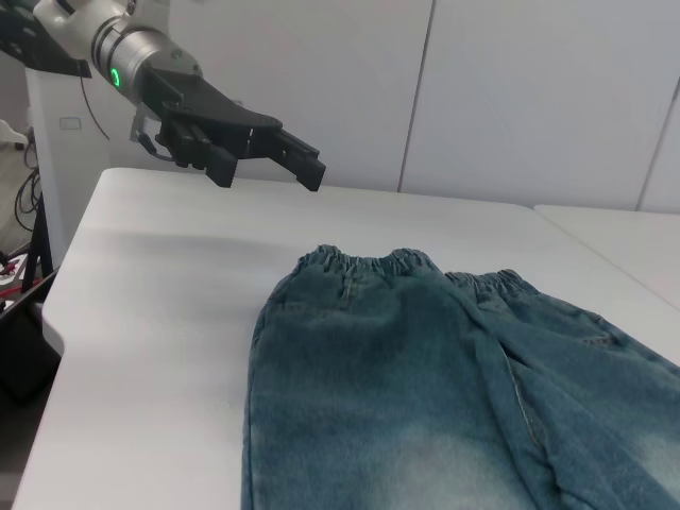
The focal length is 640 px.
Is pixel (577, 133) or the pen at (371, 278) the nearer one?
Not in view
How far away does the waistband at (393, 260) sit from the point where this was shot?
621 mm
